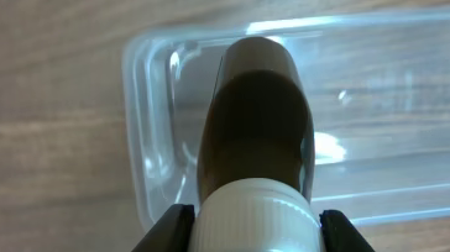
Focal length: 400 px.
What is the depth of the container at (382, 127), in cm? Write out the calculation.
Actual size: about 18.8 cm
Endpoints: (373, 12), (390, 221)
Apparent size = sqrt((390 - 373)^2 + (221 - 12)^2) = 210 px
Distance from the camera = focal length * actual size / apparent size = 400 * 18.8 / 210 = 35.8 cm
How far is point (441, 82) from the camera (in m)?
0.35
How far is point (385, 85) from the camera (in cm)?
35.1
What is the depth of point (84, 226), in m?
0.34
